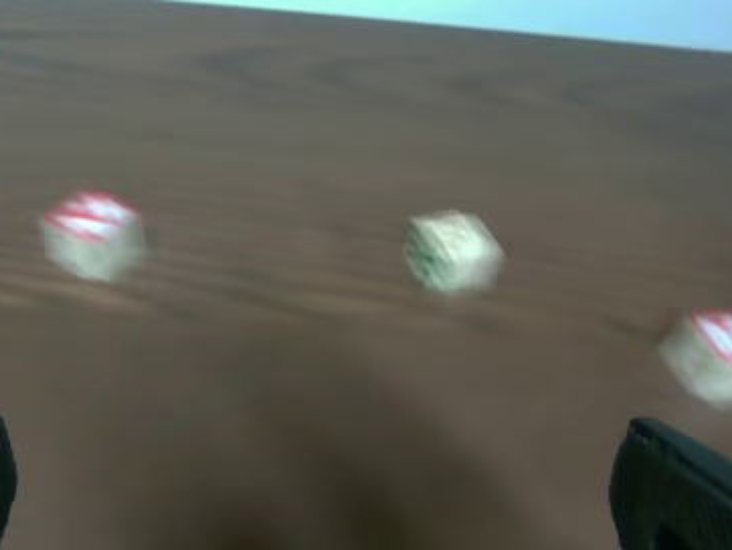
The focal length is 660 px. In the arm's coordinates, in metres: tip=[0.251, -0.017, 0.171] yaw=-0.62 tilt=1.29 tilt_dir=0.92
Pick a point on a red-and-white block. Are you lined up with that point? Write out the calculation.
Red-and-white block: pixel (94, 237)
Going straight down, the gripper lands: below the image
Offset right in the image ≈ -0.091 m
Offset up in the image ≈ 0.187 m
Image right, in the arm's axes = (cos(yaw), sin(yaw)) = (cos(-0.62), sin(-0.62)) = (0.814, -0.581)
Image up, in the arm's axes = (-sin(yaw), cos(yaw)) = (0.581, 0.814)
Move = offset right · image right + offset up · image up = -0.091 · (0.814, -0.581) + 0.187 · (0.581, 0.814) = (0.035, 0.205) m
Goal = tip + move = (0.251, -0.017) + (0.035, 0.205) = (0.286, 0.188) m
Length of the move = √(0.035² + 0.205²) = 0.208 m
Lined up (within 0.02 m)? 0.208 ≥ 0.02, so no
